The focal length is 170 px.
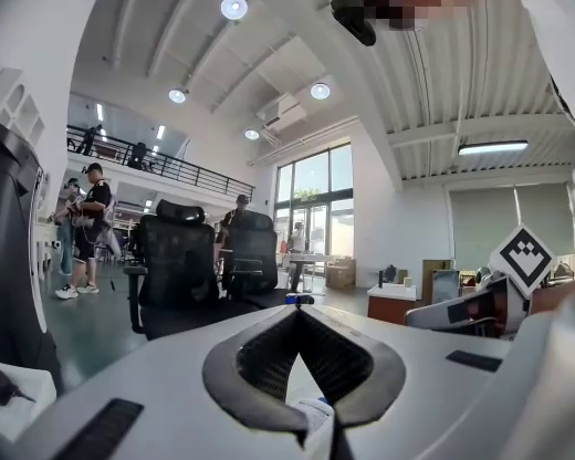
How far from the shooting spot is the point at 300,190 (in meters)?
5.941

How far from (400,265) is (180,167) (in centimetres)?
711.4

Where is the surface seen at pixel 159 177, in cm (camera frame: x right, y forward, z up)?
(-391.3, 429.7, 157.0)

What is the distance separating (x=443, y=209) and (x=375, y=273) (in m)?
2.259

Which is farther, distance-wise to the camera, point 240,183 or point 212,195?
point 240,183

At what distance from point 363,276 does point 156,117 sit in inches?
306.85

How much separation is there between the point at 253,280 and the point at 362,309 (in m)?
1.901

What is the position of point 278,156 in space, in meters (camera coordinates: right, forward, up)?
(-0.383, 6.210, 2.888)

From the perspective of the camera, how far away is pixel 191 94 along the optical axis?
4448 mm

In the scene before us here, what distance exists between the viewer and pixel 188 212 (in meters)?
1.157

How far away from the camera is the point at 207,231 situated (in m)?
1.188

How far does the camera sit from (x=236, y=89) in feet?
14.080

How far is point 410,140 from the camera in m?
1.886

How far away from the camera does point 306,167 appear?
5.892 m

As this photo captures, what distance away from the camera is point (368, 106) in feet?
4.948

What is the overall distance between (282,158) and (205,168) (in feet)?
9.663

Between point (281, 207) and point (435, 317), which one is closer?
point (435, 317)

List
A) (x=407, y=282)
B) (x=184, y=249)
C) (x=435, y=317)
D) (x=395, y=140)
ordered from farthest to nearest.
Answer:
(x=395, y=140) > (x=407, y=282) > (x=184, y=249) > (x=435, y=317)

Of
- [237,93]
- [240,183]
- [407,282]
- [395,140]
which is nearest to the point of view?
[407,282]

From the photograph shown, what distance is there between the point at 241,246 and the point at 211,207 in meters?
5.134

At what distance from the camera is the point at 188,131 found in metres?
4.855

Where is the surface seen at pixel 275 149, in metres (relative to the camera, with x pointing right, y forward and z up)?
(-0.454, 5.911, 3.026)

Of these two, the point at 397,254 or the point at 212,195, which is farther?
the point at 212,195
